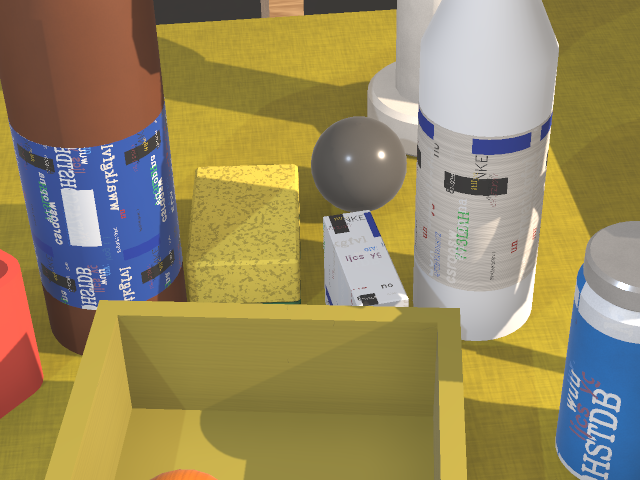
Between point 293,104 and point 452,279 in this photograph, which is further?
point 293,104

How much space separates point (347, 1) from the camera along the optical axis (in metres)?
3.049

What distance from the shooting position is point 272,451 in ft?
2.319

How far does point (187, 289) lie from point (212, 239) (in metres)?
0.045

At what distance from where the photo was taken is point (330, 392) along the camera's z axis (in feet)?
2.357

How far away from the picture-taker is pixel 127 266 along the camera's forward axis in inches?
28.91

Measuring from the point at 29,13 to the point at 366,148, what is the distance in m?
0.281

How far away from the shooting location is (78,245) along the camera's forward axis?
2.365ft

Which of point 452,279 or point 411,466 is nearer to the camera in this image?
point 411,466

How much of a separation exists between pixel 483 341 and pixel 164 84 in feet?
1.287

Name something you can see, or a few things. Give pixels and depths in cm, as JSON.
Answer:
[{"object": "ball", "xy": [358, 164], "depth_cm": 84.4}]

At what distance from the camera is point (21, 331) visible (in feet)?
2.371

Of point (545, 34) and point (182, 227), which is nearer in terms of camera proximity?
point (545, 34)

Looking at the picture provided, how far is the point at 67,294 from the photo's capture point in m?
0.749

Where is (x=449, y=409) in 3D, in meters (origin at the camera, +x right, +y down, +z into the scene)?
(0.065, 0.085, 0.630)

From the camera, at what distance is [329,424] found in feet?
2.370

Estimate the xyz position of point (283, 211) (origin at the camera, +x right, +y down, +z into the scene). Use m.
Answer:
(-0.024, -0.019, 0.823)

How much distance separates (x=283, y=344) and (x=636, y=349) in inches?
7.63
